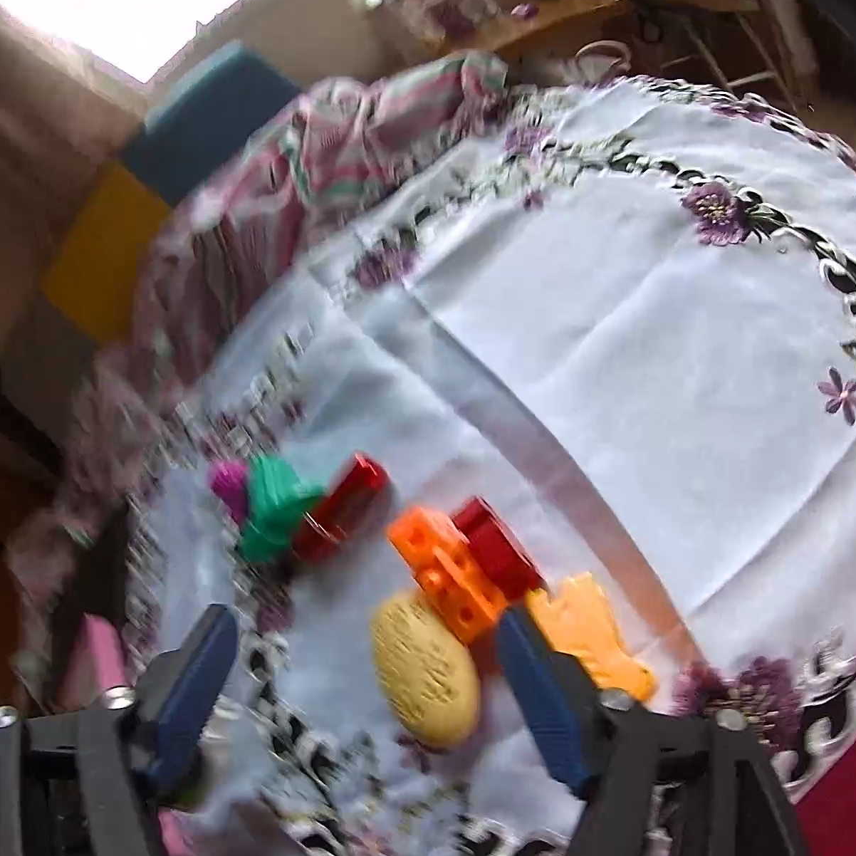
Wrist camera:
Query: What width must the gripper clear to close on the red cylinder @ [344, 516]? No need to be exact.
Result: 1 in.
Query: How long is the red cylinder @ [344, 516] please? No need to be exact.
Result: 3 in.
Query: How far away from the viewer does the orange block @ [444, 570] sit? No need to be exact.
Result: 7 in.
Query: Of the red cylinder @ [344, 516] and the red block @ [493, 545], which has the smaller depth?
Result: The red block.
